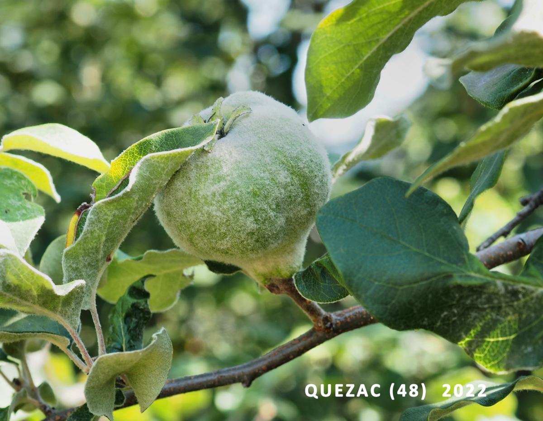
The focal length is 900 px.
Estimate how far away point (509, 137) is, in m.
0.241
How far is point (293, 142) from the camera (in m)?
0.299
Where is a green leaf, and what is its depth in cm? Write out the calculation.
Pixel: (127, 206)
Opposite edges: (67, 281), (215, 121)
Size in the image = √((215 - 67)² + (281 - 121)²) = 218 px
Physical size ≈ 6.9 cm
Depth = focal length · physical size / size in the image = 900 · 6.9 / 218 = 28.5 cm
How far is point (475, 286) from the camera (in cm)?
25.9
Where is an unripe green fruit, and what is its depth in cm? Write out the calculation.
Pixel: (249, 191)
Opposite edges: (211, 259), (293, 111)
Size in the image = √((293 - 211)² + (259 - 111)²) = 169 px
Physical size ≈ 5.6 cm
Depth = focal length · physical size / size in the image = 900 · 5.6 / 169 = 29.8 cm
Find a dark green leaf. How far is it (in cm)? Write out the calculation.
Pixel: (128, 320)
Opposite edges: (118, 352), (141, 280)
Size in the image = √((141 - 118)² + (352 - 280)²) = 76 px
Physical size ≈ 2.9 cm
Depth = focal length · physical size / size in the image = 900 · 2.9 / 76 = 34.3 cm
